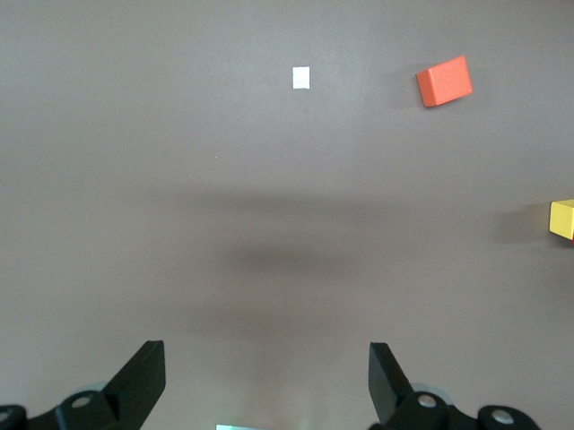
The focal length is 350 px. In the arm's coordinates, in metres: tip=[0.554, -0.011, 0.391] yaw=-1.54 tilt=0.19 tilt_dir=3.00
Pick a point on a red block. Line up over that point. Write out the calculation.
Red block: at (445, 82)
Spot straight below the gripper: (291, 189)
Offset right in the image ≈ 0.207 m
Offset up in the image ≈ 0.149 m
Image right, in the arm's axes = (cos(yaw), sin(yaw)) = (cos(-1.54), sin(-1.54)) = (0.031, -1.000)
Image up, in the arm's axes = (-sin(yaw), cos(yaw)) = (1.000, 0.031)
Move = offset right × image right + offset up × image up = 0.207 × (0.031, -1.000) + 0.149 × (1.000, 0.031) = (0.155, -0.202) m
Goal = tip + move = (0.554, -0.011) + (0.155, -0.202) = (0.709, -0.213) m
Length of the move = √(0.155² + (-0.202)²) = 0.255 m
Lined up to begin with (within 0.02 m)? 0.255 ≥ 0.02, so no
